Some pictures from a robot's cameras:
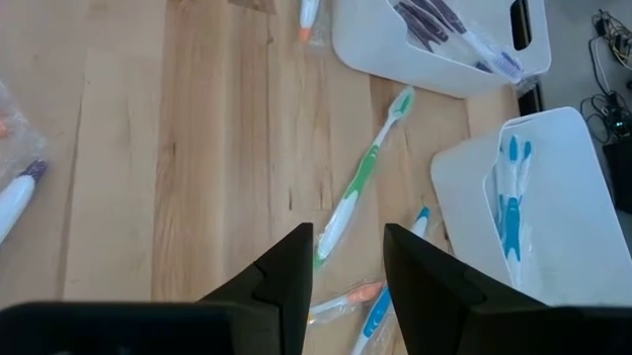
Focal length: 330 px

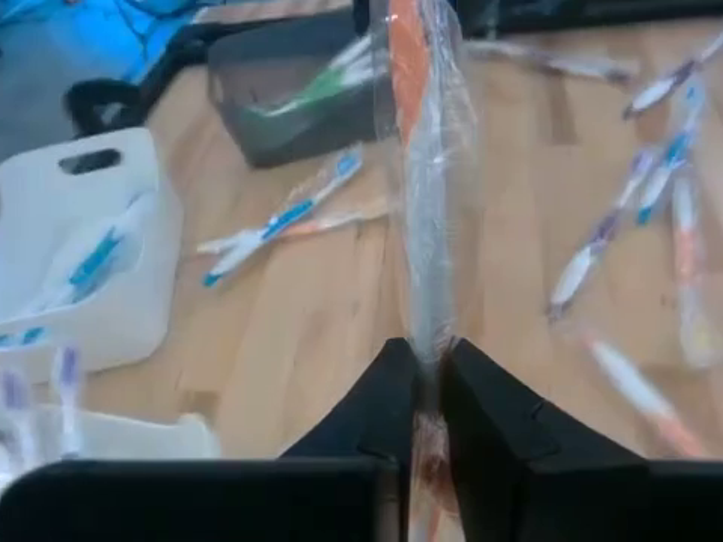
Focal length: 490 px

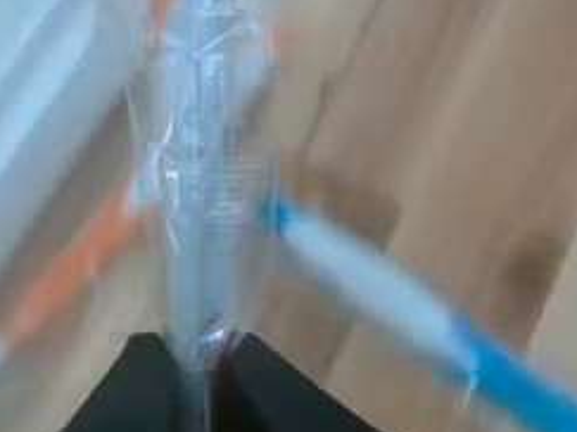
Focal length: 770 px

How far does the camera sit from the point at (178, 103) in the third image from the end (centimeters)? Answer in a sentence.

The point at (178, 103) in the third image from the end appears at a camera distance of 22.8 centimeters.

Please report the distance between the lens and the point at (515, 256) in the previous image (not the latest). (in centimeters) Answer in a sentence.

The distance from the camera to the point at (515, 256) in the previous image (not the latest) is 36.7 centimeters.

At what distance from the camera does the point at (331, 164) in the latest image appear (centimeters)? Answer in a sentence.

The distance from the camera to the point at (331, 164) in the latest image comes out to 23.1 centimeters.

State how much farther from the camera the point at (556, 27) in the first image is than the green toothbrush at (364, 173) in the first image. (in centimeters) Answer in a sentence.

The point at (556, 27) in the first image is farther from the camera than the green toothbrush at (364, 173) in the first image by 200.4 centimeters.

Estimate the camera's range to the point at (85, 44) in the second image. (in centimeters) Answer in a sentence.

The point at (85, 44) in the second image appears at a camera distance of 310.5 centimeters.

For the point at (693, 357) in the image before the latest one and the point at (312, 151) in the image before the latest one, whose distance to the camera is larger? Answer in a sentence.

Of the point at (693, 357) in the image before the latest one and the point at (312, 151) in the image before the latest one, the more remote from the camera is the point at (312, 151) in the image before the latest one.

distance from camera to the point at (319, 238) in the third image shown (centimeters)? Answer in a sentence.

Along the camera's viewing axis, the point at (319, 238) in the third image shown is 22.3 centimeters out.

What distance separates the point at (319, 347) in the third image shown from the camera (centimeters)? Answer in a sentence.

The photo places the point at (319, 347) in the third image shown at a depth of 21.6 centimeters.

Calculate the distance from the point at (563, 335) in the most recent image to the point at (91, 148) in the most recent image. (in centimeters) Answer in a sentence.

Measured point to point, the point at (563, 335) in the most recent image and the point at (91, 148) in the most recent image are 14.1 centimeters apart.

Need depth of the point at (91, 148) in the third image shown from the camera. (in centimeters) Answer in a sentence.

Measured from the camera, the point at (91, 148) in the third image shown is 22.5 centimeters away.

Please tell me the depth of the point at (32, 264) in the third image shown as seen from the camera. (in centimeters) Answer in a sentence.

The point at (32, 264) in the third image shown lies at roughly 21.4 centimeters from the camera.

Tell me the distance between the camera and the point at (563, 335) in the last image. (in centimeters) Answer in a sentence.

The camera is separated from the point at (563, 335) in the last image by 22.1 centimeters.

